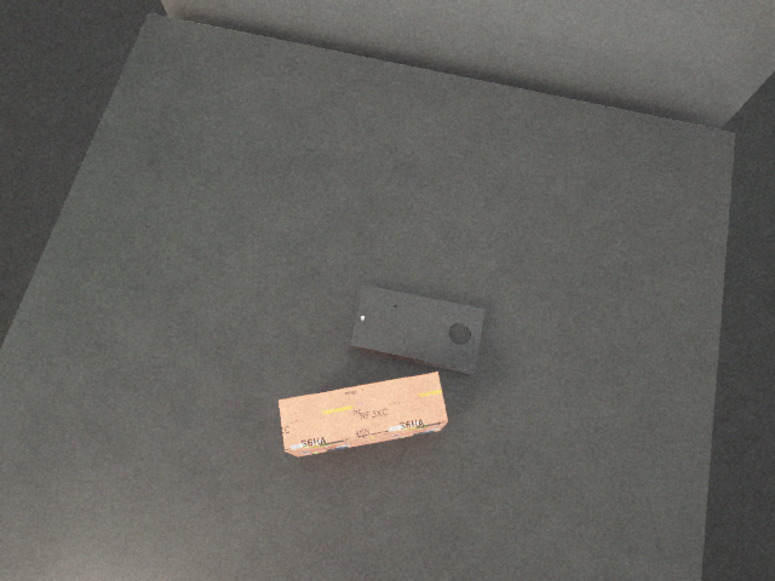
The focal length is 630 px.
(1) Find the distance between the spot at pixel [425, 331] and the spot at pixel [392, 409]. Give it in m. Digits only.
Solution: 0.166
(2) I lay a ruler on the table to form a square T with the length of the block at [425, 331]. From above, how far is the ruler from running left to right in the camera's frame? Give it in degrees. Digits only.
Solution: 79
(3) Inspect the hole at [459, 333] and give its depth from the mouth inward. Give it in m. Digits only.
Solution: 0.009
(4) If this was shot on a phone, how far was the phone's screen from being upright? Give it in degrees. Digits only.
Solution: 72
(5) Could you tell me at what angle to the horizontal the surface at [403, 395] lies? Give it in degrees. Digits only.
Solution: 0
